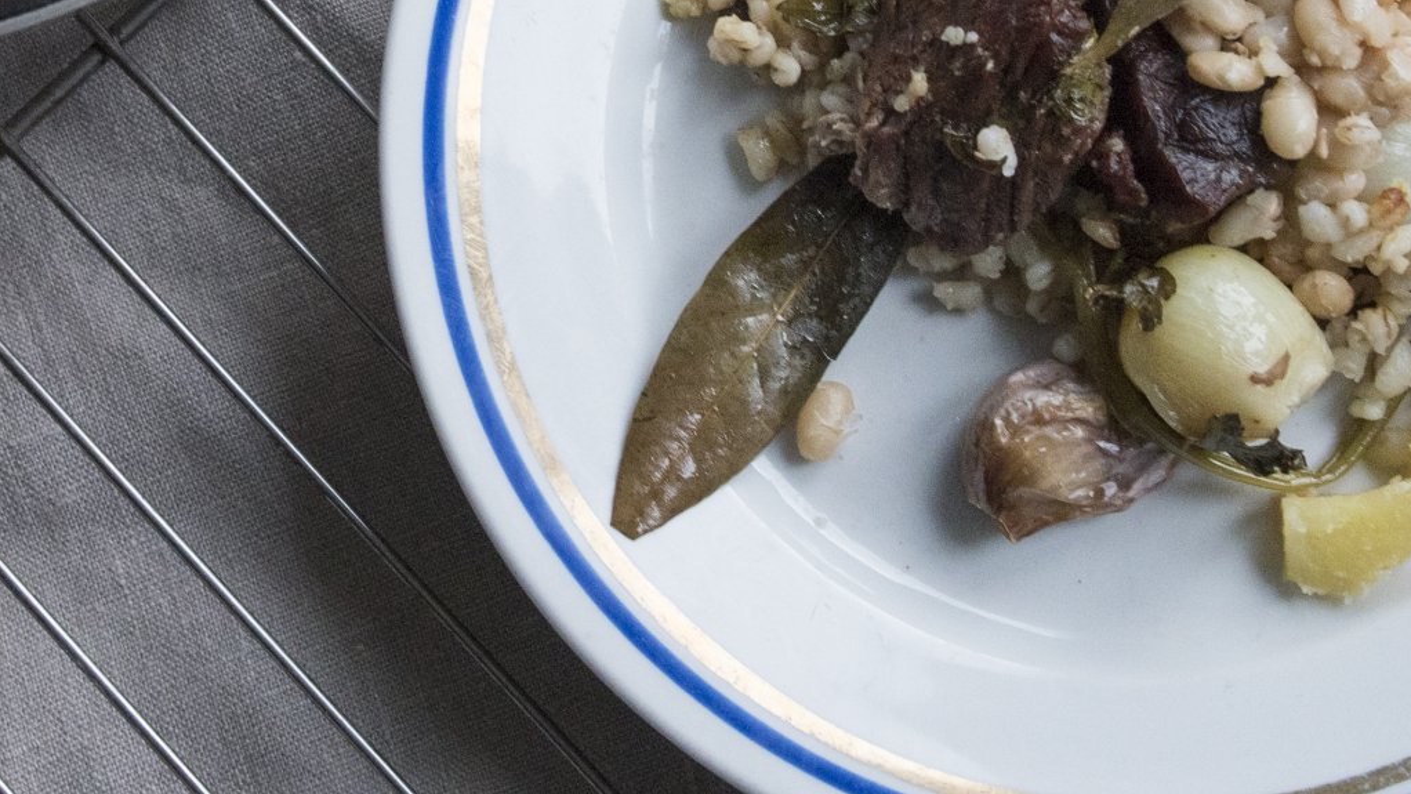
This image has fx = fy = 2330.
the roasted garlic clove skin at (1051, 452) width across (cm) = 2.6
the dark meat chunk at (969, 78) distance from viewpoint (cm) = 35.5
